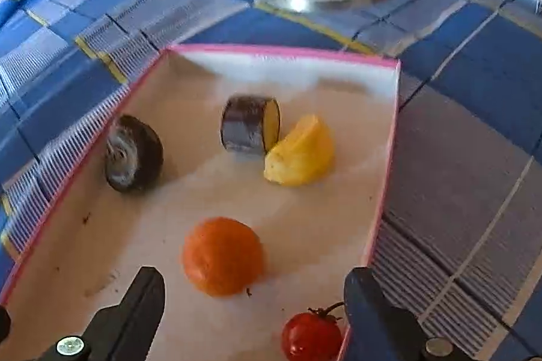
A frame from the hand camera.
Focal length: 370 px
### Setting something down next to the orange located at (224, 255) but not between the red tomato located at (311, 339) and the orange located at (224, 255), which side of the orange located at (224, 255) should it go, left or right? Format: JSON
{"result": "left"}

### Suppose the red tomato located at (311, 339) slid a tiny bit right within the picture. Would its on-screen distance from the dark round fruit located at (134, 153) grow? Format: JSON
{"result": "yes"}

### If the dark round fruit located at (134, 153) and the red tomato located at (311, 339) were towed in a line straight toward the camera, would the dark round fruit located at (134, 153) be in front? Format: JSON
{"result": "no"}

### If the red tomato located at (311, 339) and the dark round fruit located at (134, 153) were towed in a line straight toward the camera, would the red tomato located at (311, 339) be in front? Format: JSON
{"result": "yes"}

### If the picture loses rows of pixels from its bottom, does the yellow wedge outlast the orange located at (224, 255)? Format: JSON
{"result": "yes"}

